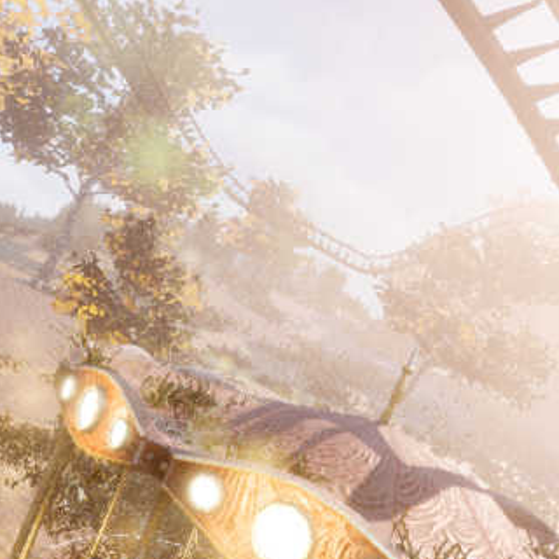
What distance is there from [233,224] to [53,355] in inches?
1381

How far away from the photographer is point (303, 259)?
2279 inches

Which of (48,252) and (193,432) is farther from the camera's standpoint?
(48,252)

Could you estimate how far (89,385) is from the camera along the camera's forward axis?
4711mm

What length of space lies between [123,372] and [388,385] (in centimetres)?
4496

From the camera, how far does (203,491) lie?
353 centimetres

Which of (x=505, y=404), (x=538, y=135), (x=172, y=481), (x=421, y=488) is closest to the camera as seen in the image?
(x=172, y=481)

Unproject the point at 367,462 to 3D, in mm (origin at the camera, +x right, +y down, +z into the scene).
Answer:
(853, 1863, 5668)

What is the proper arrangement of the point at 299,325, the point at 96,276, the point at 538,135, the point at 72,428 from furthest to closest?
1. the point at 299,325
2. the point at 96,276
3. the point at 538,135
4. the point at 72,428

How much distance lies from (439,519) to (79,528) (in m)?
9.26

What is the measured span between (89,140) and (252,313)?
1034 inches

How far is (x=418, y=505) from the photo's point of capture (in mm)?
5338

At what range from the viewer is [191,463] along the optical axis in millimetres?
3651

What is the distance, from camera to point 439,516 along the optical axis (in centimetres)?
535

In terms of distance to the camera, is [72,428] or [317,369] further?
[317,369]

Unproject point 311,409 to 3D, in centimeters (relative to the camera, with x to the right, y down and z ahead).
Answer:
(36, 165, 698)

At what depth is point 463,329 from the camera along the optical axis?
34.4 m

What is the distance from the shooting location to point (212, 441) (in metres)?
5.23

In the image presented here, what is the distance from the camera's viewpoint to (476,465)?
38.9m

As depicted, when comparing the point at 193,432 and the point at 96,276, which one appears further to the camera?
the point at 96,276

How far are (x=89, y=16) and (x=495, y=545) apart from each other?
3135cm

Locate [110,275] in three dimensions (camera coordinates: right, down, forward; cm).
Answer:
(-1473, -24, 4682)

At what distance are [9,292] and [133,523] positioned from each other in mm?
22229
